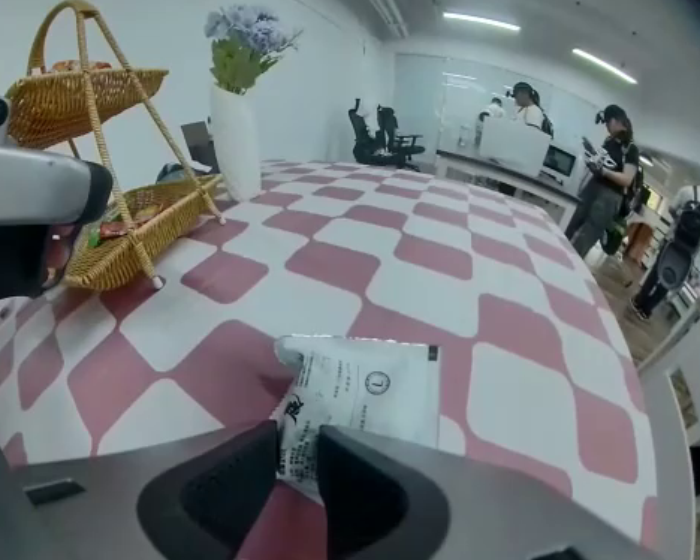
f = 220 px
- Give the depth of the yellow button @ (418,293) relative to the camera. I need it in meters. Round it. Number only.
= No yellow button visible
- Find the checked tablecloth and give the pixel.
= (468,289)
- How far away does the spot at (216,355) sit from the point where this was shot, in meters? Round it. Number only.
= 0.12
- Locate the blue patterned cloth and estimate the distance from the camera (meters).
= No blue patterned cloth in this image
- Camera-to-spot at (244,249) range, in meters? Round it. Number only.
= 0.23
